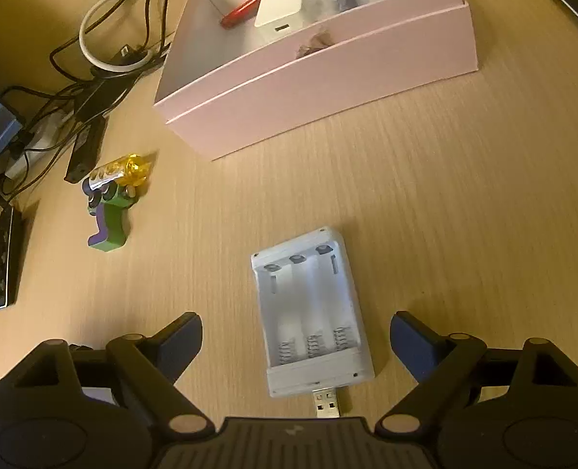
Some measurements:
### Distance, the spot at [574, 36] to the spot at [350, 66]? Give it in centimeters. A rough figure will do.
16 centimeters

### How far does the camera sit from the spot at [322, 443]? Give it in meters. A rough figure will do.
0.05 meters

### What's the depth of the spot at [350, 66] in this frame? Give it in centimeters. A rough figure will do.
19 centimeters

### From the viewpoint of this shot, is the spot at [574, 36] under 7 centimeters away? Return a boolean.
false

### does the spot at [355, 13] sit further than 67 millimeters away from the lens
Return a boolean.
true

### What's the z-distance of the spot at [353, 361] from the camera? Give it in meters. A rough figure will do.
0.15 meters

